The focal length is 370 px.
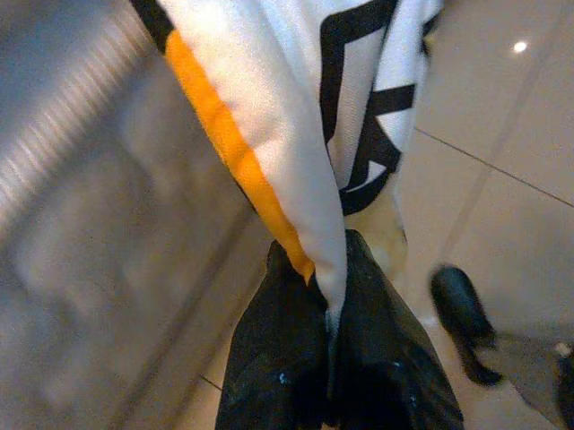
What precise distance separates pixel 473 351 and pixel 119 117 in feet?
1.98

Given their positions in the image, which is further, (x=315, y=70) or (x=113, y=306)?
(x=113, y=306)

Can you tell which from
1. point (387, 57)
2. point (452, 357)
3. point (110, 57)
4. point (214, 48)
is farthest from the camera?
point (452, 357)

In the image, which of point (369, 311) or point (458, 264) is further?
point (458, 264)

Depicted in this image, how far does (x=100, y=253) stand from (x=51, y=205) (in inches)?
1.82

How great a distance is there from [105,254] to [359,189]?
155mm

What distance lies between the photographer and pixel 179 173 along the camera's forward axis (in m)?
0.21

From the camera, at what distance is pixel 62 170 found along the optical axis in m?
0.14

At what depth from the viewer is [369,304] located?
0.06 m

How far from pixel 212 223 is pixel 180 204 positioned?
0.211 feet

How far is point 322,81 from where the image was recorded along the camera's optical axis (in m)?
0.07

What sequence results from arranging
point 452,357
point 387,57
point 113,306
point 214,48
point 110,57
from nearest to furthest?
point 214,48, point 387,57, point 110,57, point 113,306, point 452,357

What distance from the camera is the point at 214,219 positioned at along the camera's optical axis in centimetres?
29.4

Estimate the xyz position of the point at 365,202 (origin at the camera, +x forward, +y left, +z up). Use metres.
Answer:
(0.092, -0.019, 0.004)

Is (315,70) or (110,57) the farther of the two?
(110,57)

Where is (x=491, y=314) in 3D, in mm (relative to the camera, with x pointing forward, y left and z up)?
(582, -321, -157)

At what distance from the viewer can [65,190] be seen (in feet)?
0.49

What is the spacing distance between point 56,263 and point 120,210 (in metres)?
0.04

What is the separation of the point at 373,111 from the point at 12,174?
12.6cm

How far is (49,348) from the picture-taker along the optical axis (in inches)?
7.45

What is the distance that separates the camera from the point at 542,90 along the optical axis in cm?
64.6

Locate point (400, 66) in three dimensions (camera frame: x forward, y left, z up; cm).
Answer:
(8.0, -2.4, 3.3)

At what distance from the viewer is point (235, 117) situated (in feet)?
0.20
